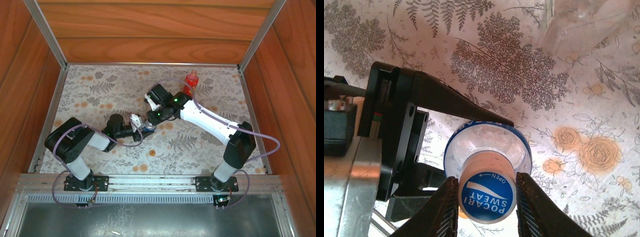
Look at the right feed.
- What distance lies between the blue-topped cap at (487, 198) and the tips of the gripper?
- 1.1 cm
